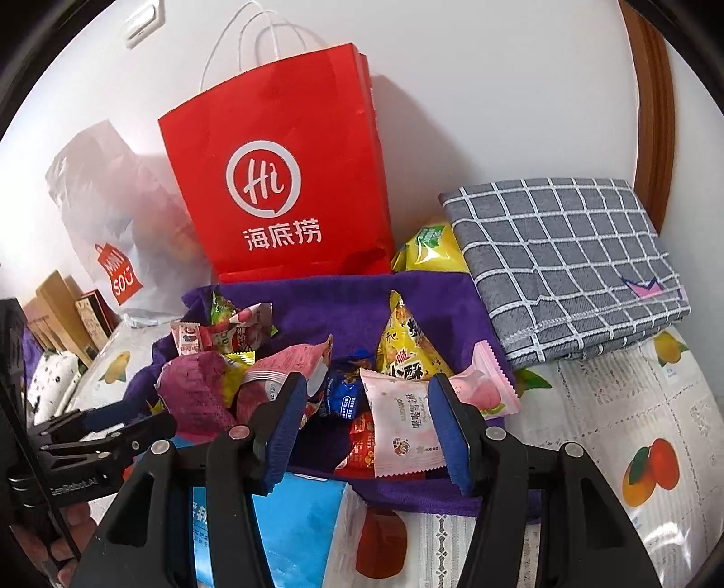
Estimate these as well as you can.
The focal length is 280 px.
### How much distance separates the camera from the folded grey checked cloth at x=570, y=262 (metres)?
0.247

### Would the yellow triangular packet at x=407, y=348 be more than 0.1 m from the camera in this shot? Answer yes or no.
yes

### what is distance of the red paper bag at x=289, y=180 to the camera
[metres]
0.242

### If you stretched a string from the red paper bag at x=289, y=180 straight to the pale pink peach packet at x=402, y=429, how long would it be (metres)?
0.233

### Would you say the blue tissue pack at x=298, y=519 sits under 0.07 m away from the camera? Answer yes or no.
no

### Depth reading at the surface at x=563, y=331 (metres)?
0.195

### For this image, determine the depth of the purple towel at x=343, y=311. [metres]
0.300

